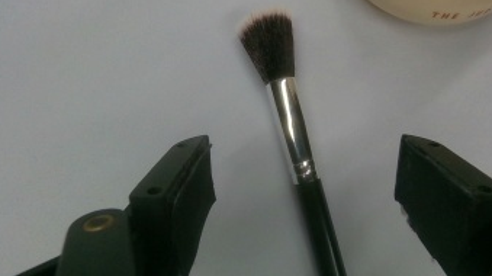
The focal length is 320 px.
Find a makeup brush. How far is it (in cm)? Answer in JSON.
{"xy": [266, 37], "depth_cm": 13.4}
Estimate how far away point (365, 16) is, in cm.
15.3
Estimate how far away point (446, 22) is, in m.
0.139
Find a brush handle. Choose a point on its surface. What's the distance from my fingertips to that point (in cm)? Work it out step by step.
Where the fingertips would meet: pixel (301, 157), depth ≈ 11.4 cm
Brush handle: pixel (327, 252), depth ≈ 13.4 cm
Ahead = object depth - fingertip depth = 13.4 - 11.4 = 2.0 cm
Right of the fingertips ≈ 1.3 cm
Down from the fingertips ≈ 4.2 cm
Straight-line distance = sqrt(ahead^2 + right^2 + down^2) = sqrt(2.0^2 + 1.3^2 + 4.2^2) = 4.8 cm
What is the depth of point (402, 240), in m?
0.146
